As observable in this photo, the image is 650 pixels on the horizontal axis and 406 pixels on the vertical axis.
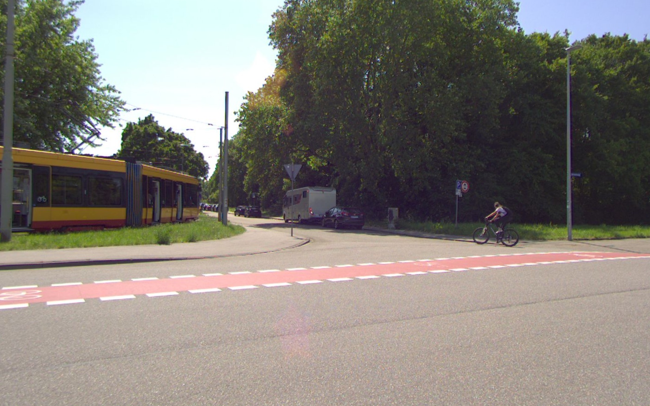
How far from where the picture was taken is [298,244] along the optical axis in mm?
15985

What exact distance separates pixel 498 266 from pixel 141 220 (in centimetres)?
1741

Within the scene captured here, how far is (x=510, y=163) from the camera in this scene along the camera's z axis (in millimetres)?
33995

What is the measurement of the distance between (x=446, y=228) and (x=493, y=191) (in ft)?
41.2

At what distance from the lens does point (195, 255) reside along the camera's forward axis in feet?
40.8

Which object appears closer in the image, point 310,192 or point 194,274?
point 194,274

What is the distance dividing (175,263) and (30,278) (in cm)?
307

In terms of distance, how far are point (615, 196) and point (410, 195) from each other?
2168 cm

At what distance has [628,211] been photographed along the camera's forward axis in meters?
44.0

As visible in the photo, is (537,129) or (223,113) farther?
(537,129)

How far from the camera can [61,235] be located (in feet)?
48.5

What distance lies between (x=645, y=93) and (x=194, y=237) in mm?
39149

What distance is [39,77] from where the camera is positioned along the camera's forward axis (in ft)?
106

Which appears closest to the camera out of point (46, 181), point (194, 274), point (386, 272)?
point (194, 274)

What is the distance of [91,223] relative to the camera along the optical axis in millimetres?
19111

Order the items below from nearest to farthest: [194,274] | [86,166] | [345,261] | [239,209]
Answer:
[194,274] < [345,261] < [86,166] < [239,209]

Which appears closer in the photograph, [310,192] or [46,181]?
[46,181]

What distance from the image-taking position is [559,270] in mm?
10591

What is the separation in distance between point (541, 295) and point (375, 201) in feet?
91.8

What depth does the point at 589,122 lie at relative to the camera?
3783 cm

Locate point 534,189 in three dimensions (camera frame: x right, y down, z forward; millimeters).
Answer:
(15284, -953, 34386)

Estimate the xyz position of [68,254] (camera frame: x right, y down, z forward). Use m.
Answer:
(-6.52, 1.25, 11.15)

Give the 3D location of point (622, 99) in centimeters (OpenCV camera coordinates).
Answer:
(2372, -795, 3789)
